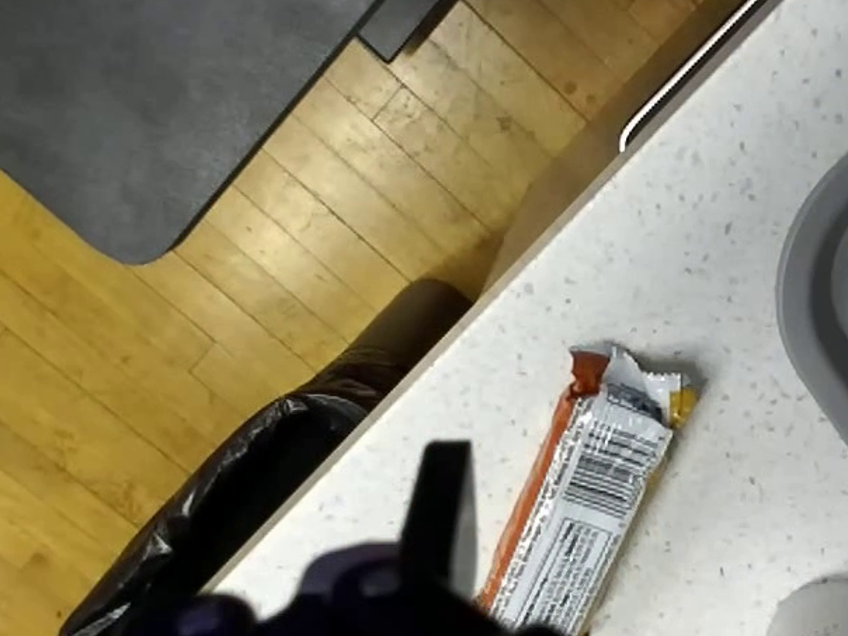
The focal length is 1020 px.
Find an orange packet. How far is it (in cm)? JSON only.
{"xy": [584, 503], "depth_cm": 35.9}
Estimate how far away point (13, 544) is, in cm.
143.7
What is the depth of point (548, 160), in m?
1.214
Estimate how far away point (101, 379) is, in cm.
134.1
